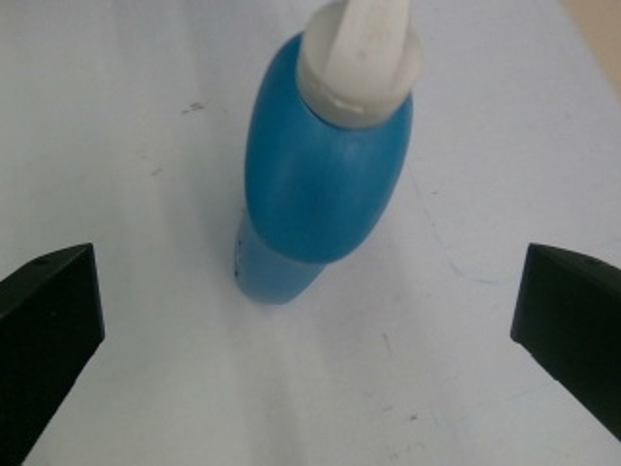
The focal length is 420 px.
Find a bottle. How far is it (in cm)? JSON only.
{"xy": [328, 134], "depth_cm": 11.7}
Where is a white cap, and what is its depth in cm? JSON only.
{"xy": [359, 55], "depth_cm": 10.0}
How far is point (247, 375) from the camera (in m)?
0.261
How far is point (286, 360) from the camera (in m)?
0.266
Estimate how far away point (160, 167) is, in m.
0.294
